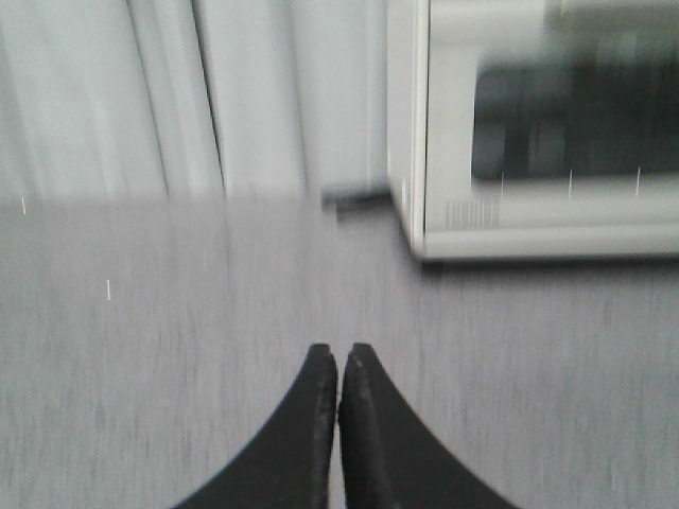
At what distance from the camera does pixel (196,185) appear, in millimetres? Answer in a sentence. From where the picture was taken, pixel (196,185) is about 673 mm away.
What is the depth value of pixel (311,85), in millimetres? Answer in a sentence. The distance from the camera to pixel (311,85) is 654 mm.
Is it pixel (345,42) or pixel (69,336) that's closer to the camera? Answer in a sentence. In the depth comparison of pixel (345,42) and pixel (69,336), the closer one is pixel (69,336).
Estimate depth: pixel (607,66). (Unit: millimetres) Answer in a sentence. From the lens, pixel (607,66) is about 356 mm away.
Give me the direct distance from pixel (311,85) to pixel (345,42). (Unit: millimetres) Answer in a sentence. Going straight from pixel (311,85) to pixel (345,42) covers 65 mm.
